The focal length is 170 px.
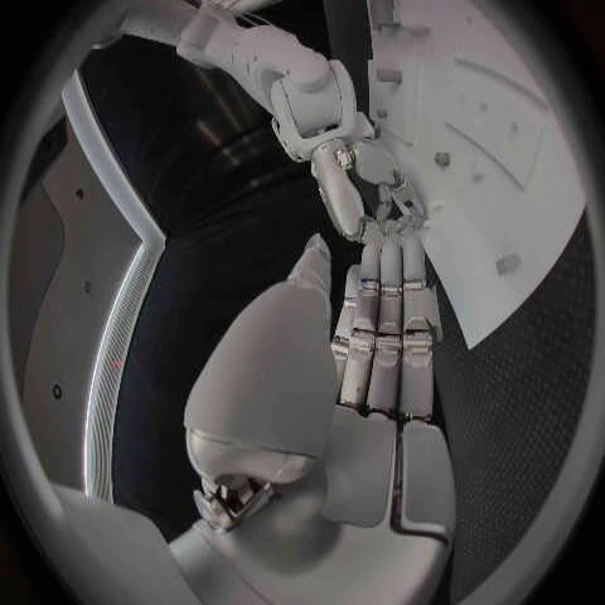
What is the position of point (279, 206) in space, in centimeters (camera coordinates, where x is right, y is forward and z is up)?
(-19.5, 119.5, 58.1)

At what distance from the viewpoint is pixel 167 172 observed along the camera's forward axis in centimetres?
101.4

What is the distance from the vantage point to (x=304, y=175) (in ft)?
4.146

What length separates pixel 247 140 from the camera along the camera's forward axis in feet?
3.335

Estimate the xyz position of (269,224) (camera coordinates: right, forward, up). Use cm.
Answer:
(-25.3, 113.7, 43.9)

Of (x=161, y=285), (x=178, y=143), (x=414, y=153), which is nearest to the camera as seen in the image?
(x=414, y=153)

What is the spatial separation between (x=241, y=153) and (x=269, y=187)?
1.077 feet

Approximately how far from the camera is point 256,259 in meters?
1.044

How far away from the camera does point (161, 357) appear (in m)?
0.948

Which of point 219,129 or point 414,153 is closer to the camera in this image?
point 414,153

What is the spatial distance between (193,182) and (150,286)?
93.2 cm

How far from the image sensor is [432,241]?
204 mm

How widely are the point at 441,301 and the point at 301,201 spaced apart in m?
1.136

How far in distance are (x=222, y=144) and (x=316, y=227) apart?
918mm

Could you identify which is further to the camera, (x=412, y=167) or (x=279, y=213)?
(x=279, y=213)

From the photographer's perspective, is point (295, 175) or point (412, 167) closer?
point (412, 167)

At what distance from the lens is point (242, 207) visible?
1.316 meters

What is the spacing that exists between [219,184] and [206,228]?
345 mm

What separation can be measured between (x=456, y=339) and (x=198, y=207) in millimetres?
1834

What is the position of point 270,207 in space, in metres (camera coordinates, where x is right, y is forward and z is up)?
(-0.266, 1.216, 0.585)

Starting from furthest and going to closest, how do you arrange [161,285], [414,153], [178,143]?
[161,285], [178,143], [414,153]

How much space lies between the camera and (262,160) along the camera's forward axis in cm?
114.3

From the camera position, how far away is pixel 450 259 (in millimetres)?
174
